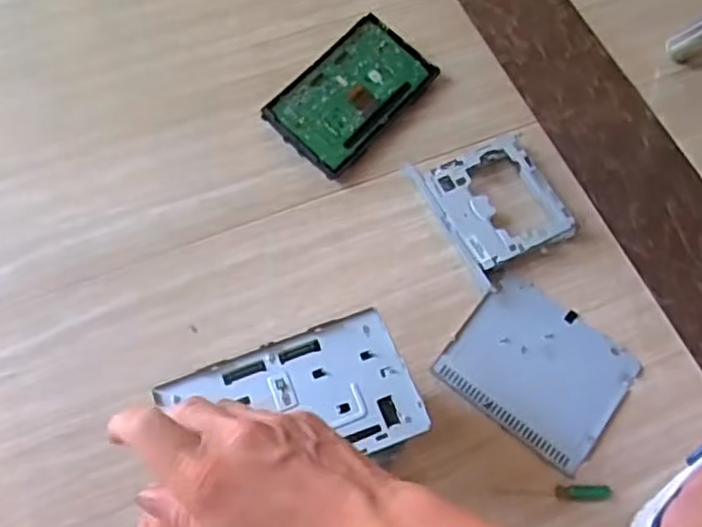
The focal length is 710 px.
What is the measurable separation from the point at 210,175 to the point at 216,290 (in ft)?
0.480

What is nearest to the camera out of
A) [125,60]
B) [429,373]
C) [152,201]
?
[429,373]

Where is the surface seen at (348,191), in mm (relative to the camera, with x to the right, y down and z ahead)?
(-3, -84, 824)

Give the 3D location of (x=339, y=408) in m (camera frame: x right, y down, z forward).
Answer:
(-0.009, 0.116, 0.566)

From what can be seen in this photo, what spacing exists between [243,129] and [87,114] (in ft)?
0.625

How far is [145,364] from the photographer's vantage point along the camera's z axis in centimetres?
73.5

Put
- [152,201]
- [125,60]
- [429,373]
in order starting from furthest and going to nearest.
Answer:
[125,60]
[152,201]
[429,373]

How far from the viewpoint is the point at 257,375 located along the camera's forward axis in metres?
0.575

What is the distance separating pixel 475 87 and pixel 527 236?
23.2 centimetres

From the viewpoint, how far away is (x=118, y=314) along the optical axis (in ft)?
2.484

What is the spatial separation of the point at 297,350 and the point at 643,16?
0.682 meters

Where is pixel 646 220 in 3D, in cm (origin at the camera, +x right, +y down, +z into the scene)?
(34.7, -5.0, 83.4)

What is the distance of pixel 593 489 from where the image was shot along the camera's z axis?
2.295ft

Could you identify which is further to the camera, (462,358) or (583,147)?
(583,147)

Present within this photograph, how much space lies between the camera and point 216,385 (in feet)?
1.862

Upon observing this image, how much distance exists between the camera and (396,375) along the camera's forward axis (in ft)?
1.890

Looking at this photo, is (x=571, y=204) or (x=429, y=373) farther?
(x=571, y=204)

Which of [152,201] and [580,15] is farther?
[580,15]

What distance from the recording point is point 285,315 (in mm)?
761

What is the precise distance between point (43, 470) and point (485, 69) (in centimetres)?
68.6

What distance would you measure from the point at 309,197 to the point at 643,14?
0.515 meters

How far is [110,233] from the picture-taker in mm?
795

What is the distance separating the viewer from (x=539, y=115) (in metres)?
0.885
